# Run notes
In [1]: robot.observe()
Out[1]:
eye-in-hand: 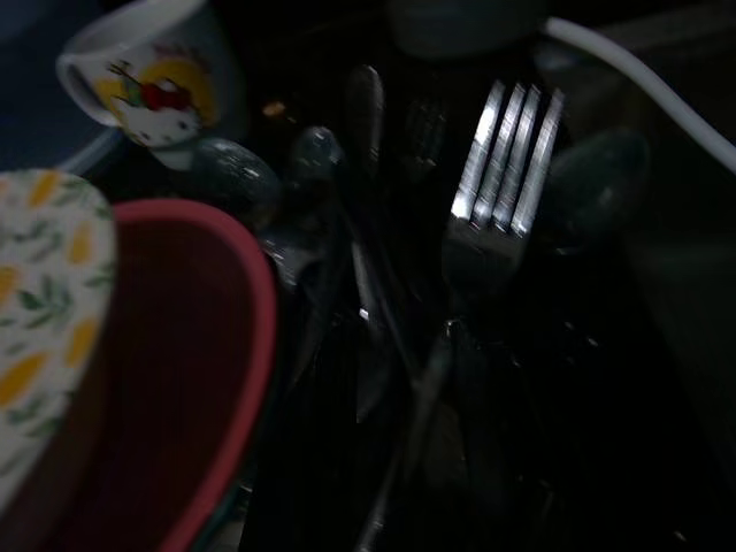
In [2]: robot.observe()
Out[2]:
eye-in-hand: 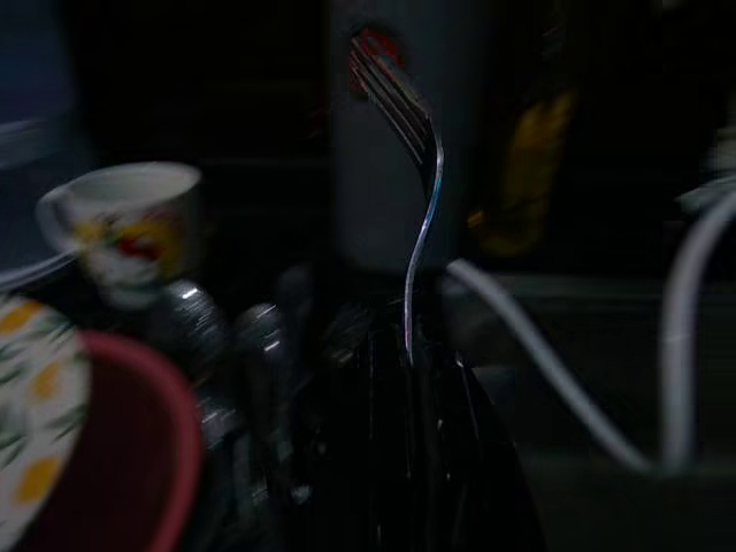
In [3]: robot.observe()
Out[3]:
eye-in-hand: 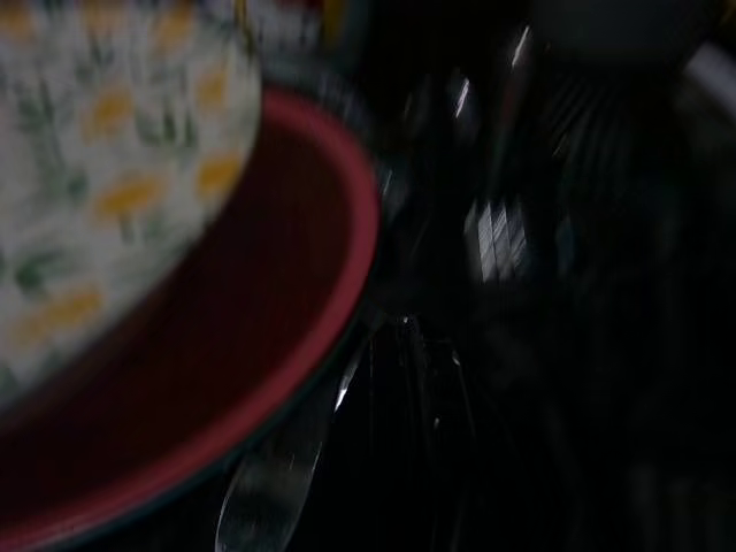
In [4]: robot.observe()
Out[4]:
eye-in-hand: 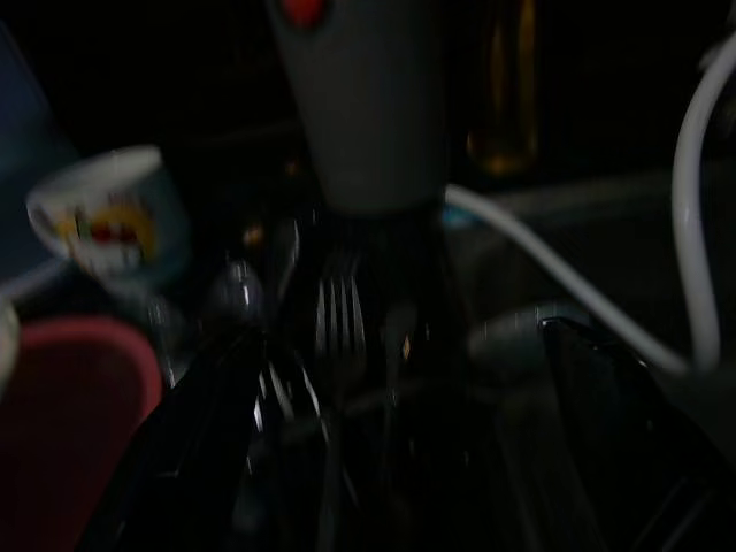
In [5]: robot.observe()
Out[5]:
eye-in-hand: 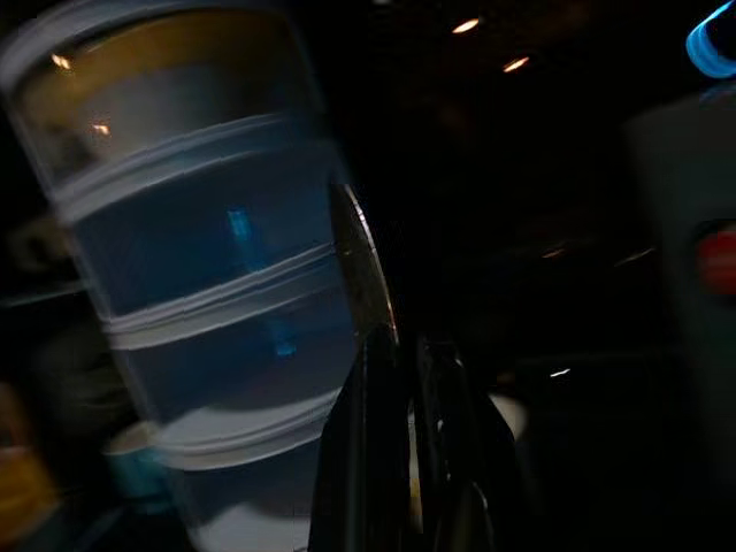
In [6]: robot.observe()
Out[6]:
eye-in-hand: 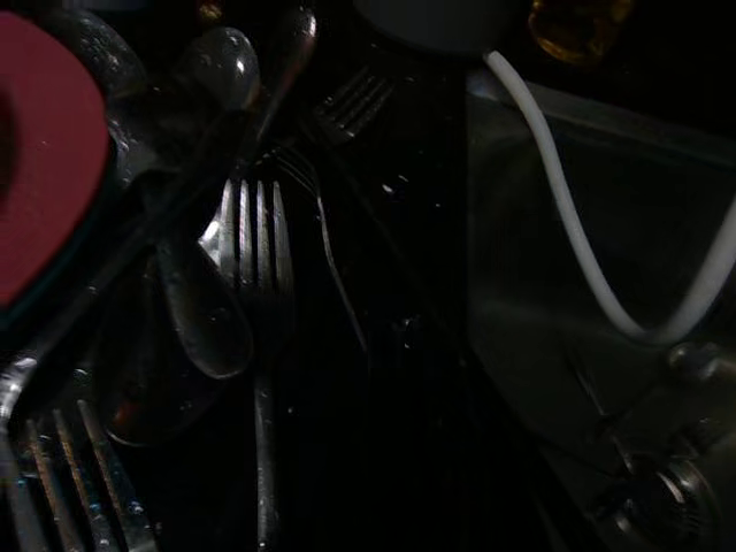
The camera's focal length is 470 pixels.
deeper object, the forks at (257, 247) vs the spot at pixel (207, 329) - the forks at (257, 247)
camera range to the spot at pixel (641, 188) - 35.9 cm
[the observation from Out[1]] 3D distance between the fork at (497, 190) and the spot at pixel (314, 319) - 8.2 cm
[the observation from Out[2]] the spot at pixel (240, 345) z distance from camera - 27.3 cm
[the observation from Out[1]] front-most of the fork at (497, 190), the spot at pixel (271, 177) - the fork at (497, 190)
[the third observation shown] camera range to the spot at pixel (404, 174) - 19.1 cm
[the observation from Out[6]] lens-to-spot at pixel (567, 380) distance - 44.2 cm
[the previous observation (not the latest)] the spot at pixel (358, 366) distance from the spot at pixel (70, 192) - 35.5 cm
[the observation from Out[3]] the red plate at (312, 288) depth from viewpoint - 15.5 cm
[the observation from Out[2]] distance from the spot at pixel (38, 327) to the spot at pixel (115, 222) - 11.1 cm
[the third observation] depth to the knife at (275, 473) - 12.1 cm
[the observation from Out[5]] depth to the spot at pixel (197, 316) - 34.7 cm
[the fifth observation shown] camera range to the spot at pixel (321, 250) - 35.9 cm
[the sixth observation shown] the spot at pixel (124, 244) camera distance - 14.6 cm
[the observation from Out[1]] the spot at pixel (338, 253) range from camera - 18.2 cm
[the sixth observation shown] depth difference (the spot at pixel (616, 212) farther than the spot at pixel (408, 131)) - 13.3 cm
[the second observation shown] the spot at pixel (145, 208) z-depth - 29.7 cm
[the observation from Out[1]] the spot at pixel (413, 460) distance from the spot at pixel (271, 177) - 17.4 cm
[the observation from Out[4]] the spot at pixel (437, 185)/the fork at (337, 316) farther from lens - the spot at pixel (437, 185)
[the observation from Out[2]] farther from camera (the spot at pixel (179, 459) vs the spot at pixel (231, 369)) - the spot at pixel (231, 369)
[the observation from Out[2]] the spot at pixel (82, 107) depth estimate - 38.7 cm
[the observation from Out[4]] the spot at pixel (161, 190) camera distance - 32.5 cm
